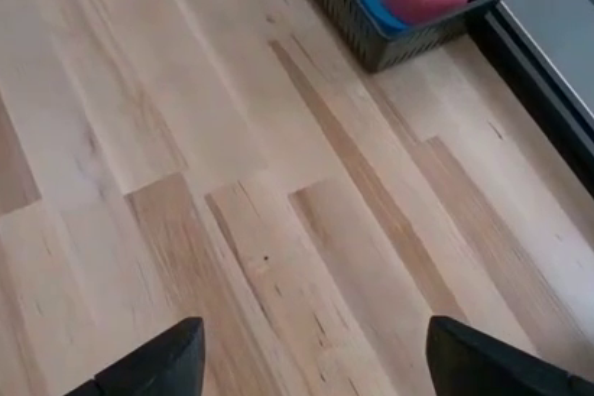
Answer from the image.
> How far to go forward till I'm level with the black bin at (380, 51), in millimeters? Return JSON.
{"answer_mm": 230}
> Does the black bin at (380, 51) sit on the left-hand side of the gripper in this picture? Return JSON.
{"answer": false}
